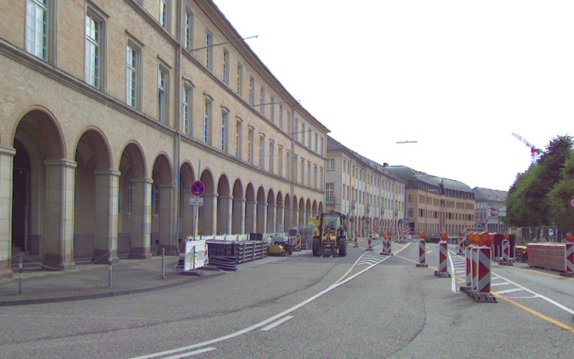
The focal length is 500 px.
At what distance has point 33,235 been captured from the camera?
1830cm

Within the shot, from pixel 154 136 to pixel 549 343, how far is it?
60.0 ft

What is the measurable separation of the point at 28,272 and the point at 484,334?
11540 millimetres

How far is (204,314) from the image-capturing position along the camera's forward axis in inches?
339

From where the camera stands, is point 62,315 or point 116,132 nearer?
point 62,315

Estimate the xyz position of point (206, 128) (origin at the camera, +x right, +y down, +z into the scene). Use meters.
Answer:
(-4.84, -2.92, 29.89)

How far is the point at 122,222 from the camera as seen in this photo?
25.6 m

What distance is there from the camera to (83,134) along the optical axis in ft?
59.6

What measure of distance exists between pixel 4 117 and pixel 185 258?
6.92 m

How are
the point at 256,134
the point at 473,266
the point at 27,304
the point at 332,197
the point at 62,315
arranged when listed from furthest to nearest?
the point at 332,197 > the point at 256,134 > the point at 473,266 > the point at 27,304 > the point at 62,315

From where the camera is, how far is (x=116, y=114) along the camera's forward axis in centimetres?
1890

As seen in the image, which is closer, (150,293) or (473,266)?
(150,293)

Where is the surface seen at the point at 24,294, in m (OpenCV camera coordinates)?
(-5.36, 2.23, 9.44)

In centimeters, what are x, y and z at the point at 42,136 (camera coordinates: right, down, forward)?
(-768, -133, 1504)

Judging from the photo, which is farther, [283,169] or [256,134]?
[283,169]

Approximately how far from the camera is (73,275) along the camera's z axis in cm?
1287

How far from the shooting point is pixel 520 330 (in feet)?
26.8

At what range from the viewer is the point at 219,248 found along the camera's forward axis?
20.4m

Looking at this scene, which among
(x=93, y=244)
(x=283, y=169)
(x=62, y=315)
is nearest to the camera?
(x=62, y=315)

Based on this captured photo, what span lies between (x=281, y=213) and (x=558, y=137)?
3325cm

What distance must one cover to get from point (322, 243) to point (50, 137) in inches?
768

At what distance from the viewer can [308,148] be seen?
2364 inches

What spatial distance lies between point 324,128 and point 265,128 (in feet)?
82.5
